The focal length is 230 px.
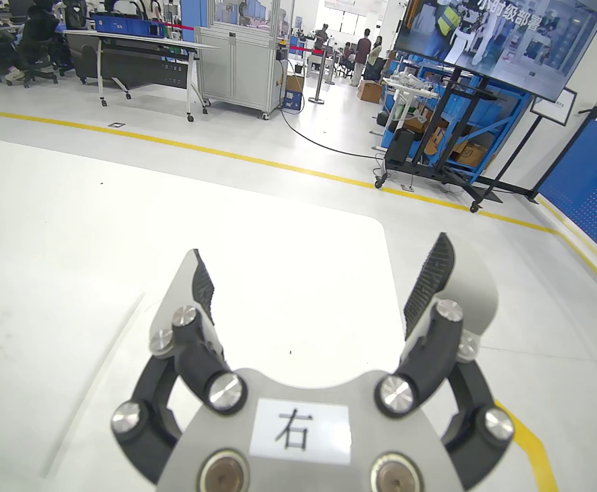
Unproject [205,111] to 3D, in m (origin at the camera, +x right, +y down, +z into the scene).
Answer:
(-1.184, -1.743, 2.842)

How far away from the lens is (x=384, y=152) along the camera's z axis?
2.845 metres

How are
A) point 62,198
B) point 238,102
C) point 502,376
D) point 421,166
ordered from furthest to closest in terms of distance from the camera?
point 238,102 > point 421,166 > point 502,376 > point 62,198

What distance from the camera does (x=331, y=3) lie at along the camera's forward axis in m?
4.974

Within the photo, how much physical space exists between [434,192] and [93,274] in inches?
103.99

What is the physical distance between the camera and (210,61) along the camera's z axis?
2.670m

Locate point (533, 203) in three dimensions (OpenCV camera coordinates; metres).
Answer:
(2.839, -0.506, 2.511)

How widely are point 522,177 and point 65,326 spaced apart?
382.7 centimetres

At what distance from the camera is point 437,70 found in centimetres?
323.9

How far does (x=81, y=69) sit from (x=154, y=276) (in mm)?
4654

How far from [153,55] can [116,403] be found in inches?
137.73

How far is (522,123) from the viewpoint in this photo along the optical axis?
2.105 m

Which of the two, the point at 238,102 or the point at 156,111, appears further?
the point at 238,102

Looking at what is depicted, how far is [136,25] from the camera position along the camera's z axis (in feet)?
6.804

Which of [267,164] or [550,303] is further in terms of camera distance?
[267,164]

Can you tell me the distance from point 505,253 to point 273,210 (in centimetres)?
212.4

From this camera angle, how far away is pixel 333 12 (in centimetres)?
511.8

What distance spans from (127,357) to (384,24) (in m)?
7.748

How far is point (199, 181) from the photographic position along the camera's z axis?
0.490 meters

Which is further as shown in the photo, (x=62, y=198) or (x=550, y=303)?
(x=550, y=303)

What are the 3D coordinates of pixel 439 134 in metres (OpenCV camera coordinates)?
(1.551, -1.224, 2.352)

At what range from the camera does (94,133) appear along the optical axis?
206.0cm

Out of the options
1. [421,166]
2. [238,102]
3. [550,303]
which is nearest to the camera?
[550,303]
